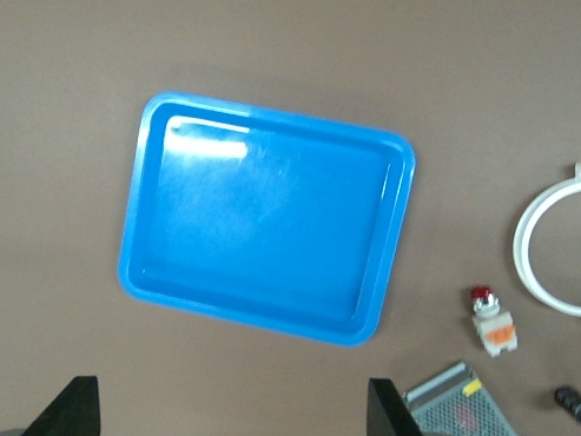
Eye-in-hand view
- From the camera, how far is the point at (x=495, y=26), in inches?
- Around 22.0 inches
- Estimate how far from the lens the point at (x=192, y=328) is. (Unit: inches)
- Around 23.7 inches
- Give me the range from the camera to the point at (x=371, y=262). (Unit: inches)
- Around 22.6 inches
